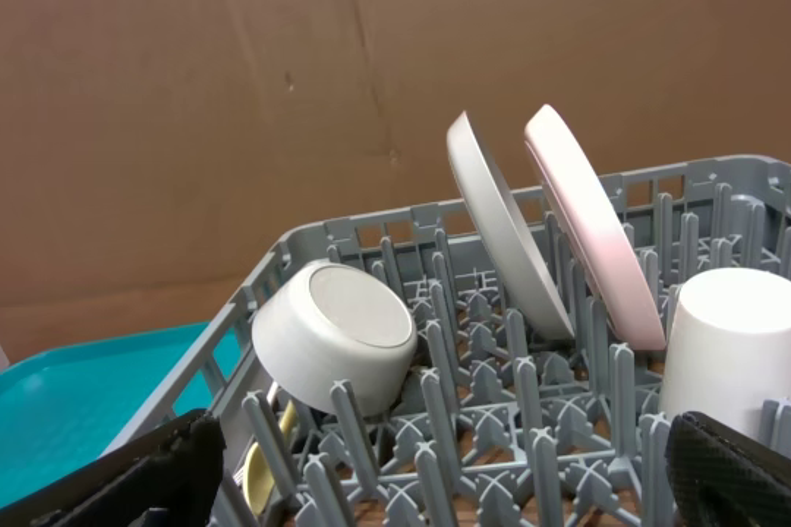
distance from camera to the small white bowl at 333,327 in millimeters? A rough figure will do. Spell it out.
Two hundred ninety-six millimetres.

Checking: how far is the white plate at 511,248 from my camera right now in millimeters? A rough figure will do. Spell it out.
Two hundred seventy-four millimetres.

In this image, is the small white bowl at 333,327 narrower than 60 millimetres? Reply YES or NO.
NO.

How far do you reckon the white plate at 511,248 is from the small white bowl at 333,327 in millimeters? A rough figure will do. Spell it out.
One hundred twenty millimetres.

